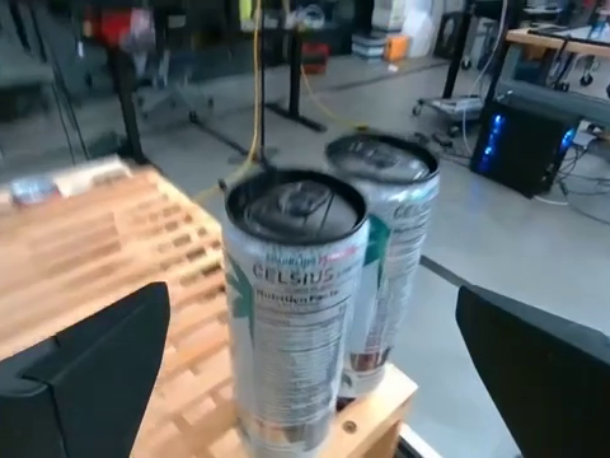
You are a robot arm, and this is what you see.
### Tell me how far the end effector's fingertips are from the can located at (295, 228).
1.7 in

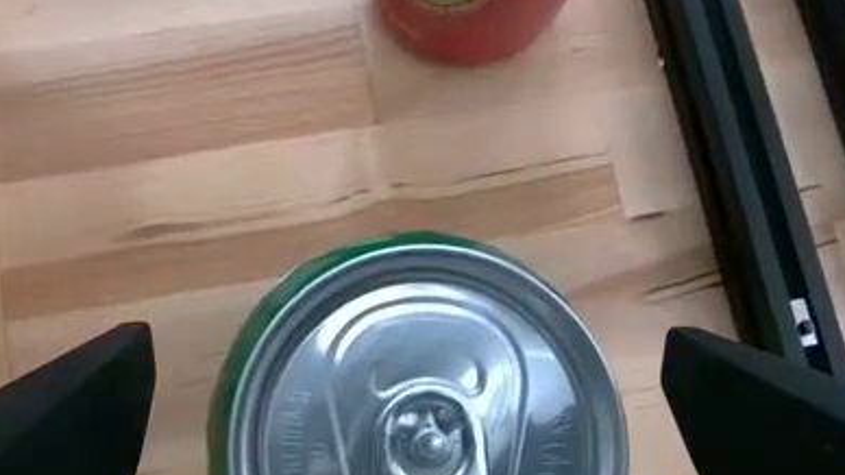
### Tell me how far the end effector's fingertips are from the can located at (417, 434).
0.6 in

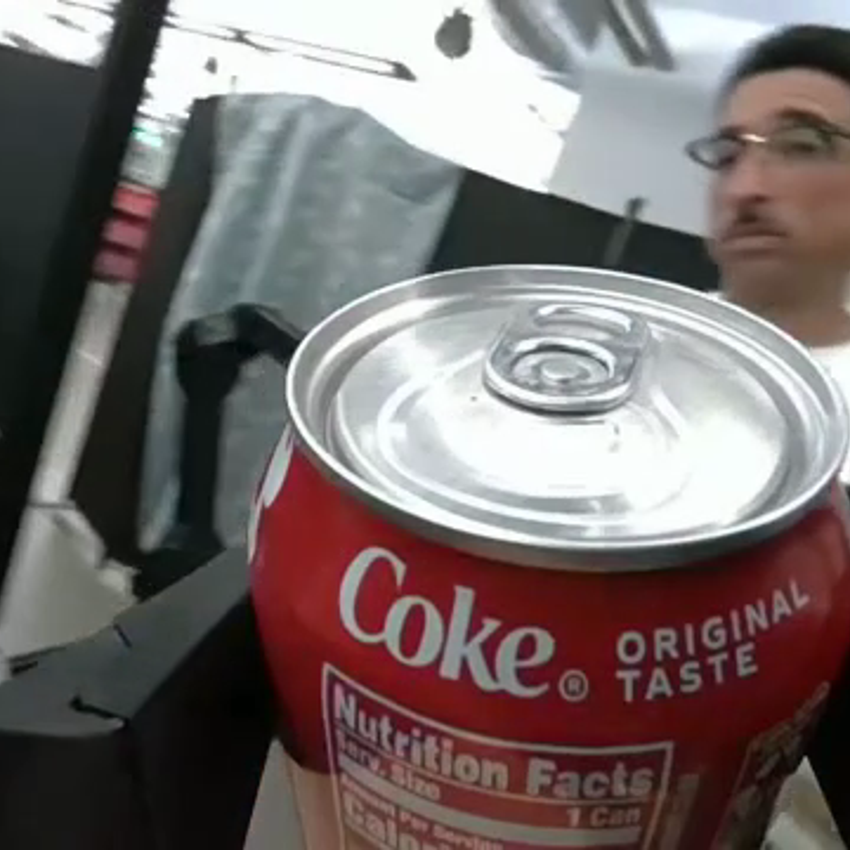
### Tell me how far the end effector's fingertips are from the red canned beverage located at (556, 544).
1.9 in

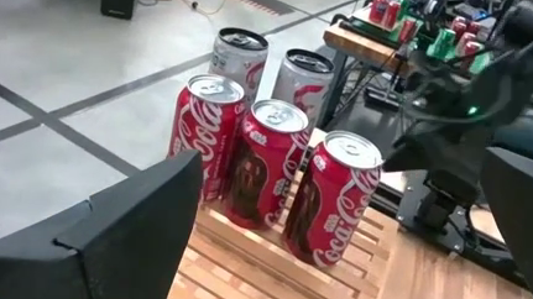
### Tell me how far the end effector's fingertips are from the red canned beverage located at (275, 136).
9.6 in

